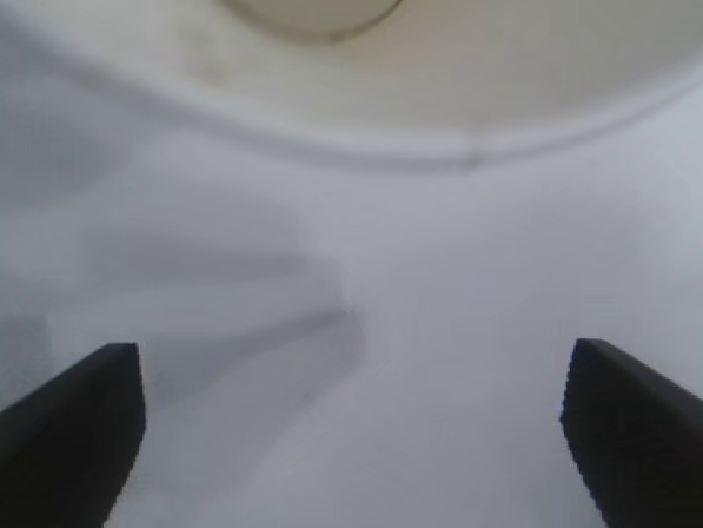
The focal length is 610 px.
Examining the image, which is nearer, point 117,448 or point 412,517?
point 117,448

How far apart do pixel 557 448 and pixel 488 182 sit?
10.5 cm

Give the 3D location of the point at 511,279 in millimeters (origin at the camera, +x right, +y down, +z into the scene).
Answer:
(55, 5, 209)

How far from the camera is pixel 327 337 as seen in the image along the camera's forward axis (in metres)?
0.209

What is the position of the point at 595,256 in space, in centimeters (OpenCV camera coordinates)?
(8.4, -0.3, 21.0)

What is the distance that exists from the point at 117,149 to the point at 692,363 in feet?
0.699

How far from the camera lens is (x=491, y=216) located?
0.665 ft

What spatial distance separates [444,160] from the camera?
0.645ft

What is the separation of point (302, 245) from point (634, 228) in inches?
4.49

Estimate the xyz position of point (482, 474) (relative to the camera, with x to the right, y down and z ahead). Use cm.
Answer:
(4.9, 7.8, 23.0)

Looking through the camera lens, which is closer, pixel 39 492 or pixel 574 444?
pixel 39 492

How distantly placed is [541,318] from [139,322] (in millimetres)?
137

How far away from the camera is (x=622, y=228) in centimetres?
20.8

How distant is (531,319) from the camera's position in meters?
0.214

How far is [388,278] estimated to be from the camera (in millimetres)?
205

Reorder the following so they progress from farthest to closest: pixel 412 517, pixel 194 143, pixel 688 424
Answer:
pixel 412 517
pixel 194 143
pixel 688 424

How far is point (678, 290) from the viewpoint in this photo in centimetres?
21.7

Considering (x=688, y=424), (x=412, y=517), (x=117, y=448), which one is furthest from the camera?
(x=412, y=517)

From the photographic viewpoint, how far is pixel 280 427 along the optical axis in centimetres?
21.7

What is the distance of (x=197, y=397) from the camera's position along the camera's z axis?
0.211m

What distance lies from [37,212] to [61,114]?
0.102 ft

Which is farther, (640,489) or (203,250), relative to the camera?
(203,250)

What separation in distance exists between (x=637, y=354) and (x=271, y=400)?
13.2 cm
